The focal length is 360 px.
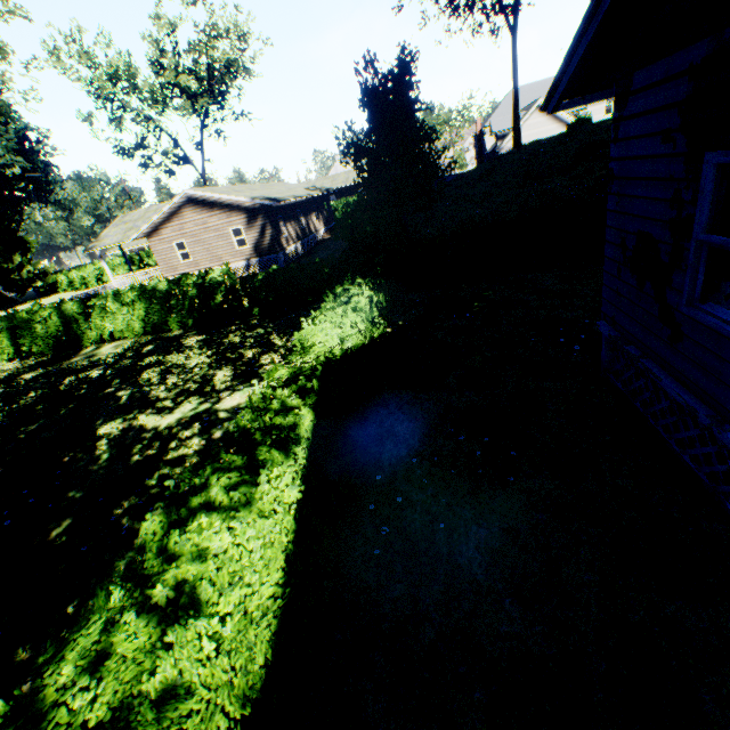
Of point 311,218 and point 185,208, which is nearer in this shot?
point 185,208

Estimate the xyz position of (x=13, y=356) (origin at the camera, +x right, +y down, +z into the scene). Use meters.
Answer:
(-18.11, -0.44, 18.78)

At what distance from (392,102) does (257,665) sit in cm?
1730

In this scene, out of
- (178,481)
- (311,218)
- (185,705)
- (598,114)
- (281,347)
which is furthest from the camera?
(598,114)

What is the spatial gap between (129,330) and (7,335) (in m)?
7.14

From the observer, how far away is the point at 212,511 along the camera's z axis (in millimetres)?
3371

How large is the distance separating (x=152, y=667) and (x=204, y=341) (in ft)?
44.6

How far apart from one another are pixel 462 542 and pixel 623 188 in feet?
17.0

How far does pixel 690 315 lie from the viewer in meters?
4.02

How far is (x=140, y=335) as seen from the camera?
17547 millimetres

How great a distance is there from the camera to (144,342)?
16.7 meters

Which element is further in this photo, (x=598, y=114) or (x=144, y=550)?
(x=598, y=114)

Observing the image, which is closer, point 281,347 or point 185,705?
point 185,705

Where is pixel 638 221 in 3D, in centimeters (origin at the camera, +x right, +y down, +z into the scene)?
(358, -188, 479)

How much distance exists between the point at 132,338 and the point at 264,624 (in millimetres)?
18862

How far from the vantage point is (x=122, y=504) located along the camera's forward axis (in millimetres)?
6406

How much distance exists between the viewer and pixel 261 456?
4043mm

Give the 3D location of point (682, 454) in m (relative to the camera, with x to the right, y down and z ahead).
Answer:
(4.06, 1.14, 4.66)

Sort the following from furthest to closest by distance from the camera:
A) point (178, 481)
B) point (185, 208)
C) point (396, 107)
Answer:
point (185, 208) → point (396, 107) → point (178, 481)

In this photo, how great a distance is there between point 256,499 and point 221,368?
29.5 ft

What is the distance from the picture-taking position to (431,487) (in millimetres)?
5227

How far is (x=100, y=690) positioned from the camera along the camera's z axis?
6.82ft

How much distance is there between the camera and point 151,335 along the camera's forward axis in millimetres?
17656
